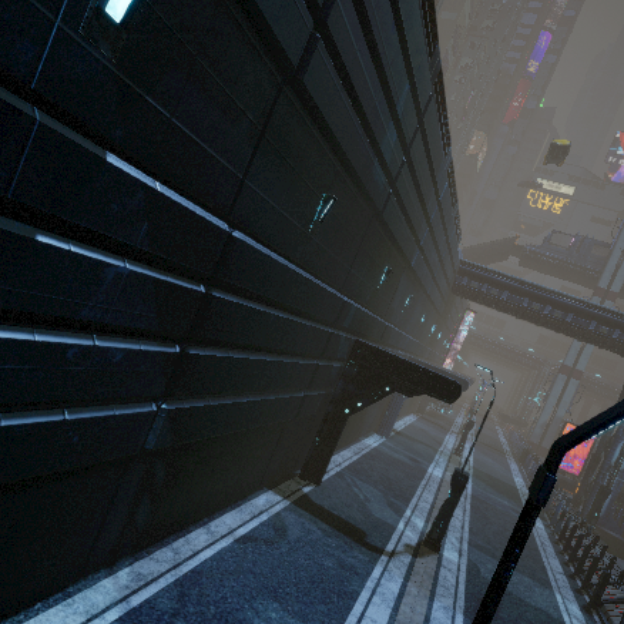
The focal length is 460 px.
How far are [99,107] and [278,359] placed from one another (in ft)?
20.9

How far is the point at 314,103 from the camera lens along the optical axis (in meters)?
7.46

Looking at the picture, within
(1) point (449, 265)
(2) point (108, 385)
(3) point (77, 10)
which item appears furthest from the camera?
(1) point (449, 265)

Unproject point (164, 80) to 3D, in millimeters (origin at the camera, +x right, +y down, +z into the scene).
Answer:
(-1582, -2486, 5052)

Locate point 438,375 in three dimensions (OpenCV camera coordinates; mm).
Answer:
(3840, 1940, 13686)

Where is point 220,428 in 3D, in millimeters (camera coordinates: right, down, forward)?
(-1748, 2231, 8681)

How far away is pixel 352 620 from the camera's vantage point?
8625 millimetres

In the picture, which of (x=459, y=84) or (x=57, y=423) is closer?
(x=57, y=423)

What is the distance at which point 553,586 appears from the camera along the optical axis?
14293 millimetres

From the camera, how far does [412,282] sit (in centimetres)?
2028

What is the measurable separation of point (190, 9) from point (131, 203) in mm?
2152

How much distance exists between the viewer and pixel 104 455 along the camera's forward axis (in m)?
6.06

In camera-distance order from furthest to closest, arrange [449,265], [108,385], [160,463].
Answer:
1. [449,265]
2. [160,463]
3. [108,385]

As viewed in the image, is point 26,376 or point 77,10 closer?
point 77,10

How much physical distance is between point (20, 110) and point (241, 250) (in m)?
3.68

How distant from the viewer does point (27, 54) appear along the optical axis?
12.5 feet

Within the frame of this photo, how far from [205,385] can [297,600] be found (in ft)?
15.3

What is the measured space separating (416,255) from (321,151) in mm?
10248

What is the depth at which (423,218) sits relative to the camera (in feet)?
55.0

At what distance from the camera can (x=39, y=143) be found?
3.93 meters

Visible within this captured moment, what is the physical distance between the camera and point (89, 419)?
5571mm

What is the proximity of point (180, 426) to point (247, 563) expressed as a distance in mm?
3738
